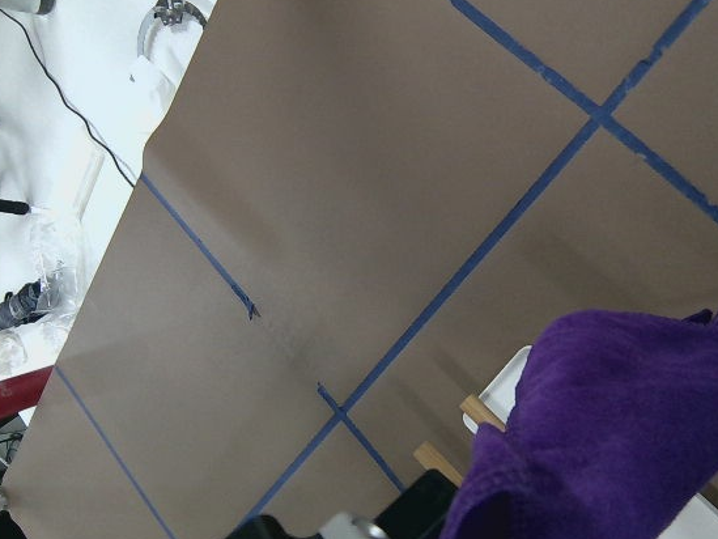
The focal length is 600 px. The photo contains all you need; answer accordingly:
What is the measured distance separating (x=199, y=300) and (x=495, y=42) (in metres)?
0.469

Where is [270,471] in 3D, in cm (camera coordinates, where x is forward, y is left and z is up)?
(74.7, 10.9, -24.9)

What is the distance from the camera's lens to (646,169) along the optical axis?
451 mm

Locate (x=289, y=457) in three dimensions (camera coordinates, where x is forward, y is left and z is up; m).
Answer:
(0.723, 0.082, -0.224)

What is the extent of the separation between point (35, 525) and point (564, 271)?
1.101 m

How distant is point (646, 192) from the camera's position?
1.489 ft

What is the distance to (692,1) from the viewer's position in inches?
16.39

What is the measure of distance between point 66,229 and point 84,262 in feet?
0.217

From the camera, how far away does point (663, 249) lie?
45.4 centimetres

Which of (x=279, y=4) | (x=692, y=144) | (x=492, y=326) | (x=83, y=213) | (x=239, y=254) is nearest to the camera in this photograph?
(x=692, y=144)

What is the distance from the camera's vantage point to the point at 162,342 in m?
0.822

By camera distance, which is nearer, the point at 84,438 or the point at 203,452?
the point at 203,452

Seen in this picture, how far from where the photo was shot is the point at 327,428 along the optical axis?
0.681m

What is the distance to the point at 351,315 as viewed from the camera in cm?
63.4

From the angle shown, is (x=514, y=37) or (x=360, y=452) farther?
(x=360, y=452)

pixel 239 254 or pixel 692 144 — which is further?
pixel 239 254

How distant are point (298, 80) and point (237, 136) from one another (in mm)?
106

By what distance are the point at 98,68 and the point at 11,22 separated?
269 millimetres

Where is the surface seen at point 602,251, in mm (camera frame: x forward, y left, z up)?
(479, -195, 14)

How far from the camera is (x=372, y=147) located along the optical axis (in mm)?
585

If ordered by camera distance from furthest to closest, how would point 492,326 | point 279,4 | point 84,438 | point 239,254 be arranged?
point 84,438
point 239,254
point 279,4
point 492,326

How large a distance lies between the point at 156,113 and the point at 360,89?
0.422 metres

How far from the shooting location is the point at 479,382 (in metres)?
0.563
